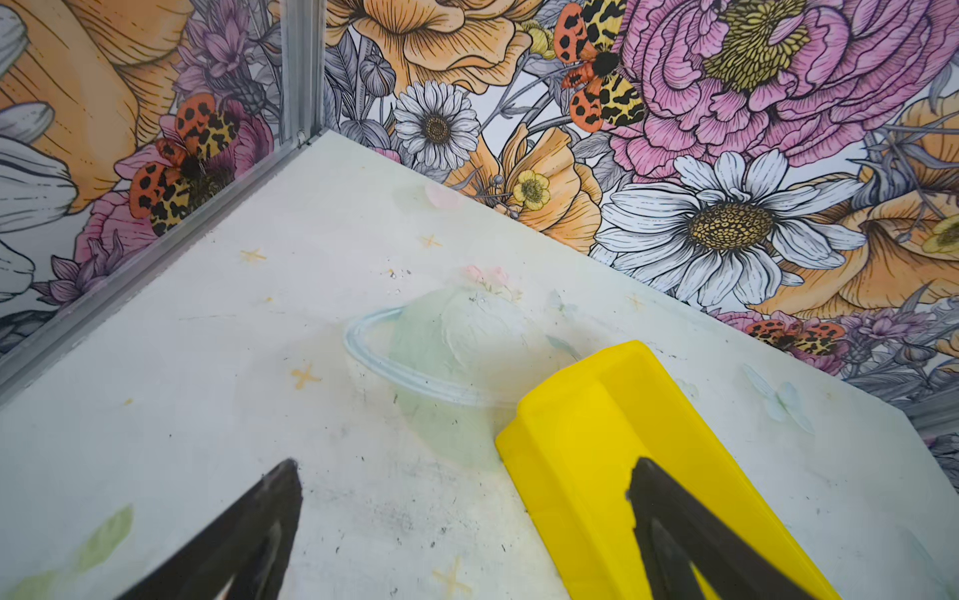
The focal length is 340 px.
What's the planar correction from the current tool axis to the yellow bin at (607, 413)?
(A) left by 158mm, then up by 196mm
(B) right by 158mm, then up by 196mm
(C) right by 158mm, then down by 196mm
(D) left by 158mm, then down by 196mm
C

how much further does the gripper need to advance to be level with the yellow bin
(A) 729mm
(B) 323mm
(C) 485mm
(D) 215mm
D

